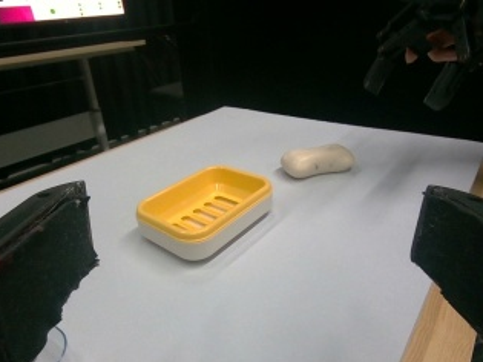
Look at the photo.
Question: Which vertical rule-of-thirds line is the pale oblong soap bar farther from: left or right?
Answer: Left

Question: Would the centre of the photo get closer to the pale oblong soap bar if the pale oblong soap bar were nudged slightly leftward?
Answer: Yes

